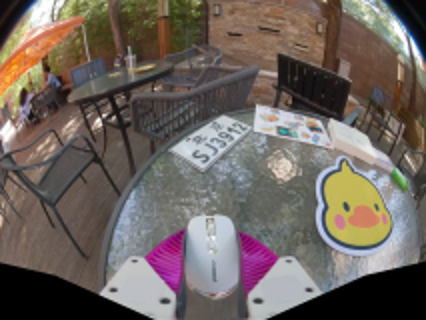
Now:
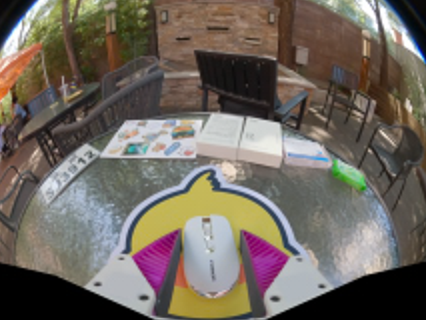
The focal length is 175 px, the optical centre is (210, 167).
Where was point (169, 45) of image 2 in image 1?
[219, 37]
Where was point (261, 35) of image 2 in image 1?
[309, 43]
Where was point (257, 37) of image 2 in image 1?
[305, 44]
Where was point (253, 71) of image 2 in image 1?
[331, 85]
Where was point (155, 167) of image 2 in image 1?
[312, 149]
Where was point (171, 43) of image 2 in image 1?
[221, 36]
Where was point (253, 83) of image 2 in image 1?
[328, 95]
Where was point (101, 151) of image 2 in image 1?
[250, 126]
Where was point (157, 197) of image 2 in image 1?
[326, 171]
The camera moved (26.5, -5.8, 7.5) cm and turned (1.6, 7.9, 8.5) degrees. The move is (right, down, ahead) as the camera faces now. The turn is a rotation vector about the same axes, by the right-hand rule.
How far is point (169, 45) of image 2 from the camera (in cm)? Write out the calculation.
In image 1: (219, 37)
Lens distortion: too large to triangulate
Depth by eye ~ 299.1 cm
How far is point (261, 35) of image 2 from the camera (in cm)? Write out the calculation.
In image 1: (309, 43)
Lens distortion: too large to triangulate
Depth by eye ~ 275.1 cm
